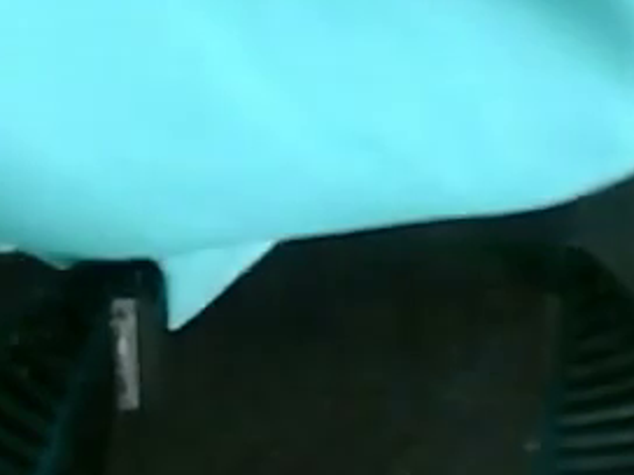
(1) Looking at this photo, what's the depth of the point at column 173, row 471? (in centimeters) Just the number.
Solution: 15.8
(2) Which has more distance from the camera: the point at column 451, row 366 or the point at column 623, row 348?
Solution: point at column 451, row 366
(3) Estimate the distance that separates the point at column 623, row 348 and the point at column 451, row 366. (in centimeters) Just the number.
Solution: 3.8
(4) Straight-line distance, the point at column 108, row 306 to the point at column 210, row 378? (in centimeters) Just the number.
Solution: 3.2
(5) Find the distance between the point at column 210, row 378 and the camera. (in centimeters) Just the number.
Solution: 14.9
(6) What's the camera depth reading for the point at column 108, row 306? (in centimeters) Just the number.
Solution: 12.0
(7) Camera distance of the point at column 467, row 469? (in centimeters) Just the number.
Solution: 15.8
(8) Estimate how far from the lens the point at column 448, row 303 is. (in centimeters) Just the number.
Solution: 14.3
